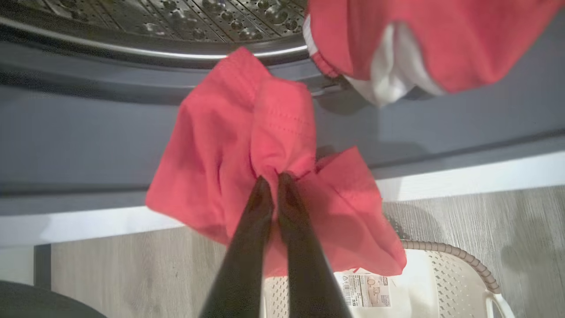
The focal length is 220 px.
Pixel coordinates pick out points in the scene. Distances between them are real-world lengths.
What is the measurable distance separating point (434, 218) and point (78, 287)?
33.79 inches

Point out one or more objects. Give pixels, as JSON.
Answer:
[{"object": "clothes", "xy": [220, 154]}]

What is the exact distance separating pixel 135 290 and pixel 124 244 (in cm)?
11.3

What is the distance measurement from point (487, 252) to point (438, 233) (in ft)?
0.32

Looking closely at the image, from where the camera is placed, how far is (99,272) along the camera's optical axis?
20.50 inches

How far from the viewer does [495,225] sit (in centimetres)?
40.2

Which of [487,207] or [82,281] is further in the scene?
[82,281]

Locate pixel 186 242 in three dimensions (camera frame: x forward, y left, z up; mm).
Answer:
(495, 223, -172)

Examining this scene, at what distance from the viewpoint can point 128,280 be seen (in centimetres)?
50.5

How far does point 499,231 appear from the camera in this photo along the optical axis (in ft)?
1.31

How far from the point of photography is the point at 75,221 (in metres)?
0.17

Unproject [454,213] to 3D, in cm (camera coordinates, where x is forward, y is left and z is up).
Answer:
(41.5, -34.0, -9.1)

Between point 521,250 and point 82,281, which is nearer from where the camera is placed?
point 521,250

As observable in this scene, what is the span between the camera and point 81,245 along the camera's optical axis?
0.54 meters

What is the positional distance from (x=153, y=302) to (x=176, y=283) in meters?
0.08

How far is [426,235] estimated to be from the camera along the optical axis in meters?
0.41

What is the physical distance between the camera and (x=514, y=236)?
1.292 ft
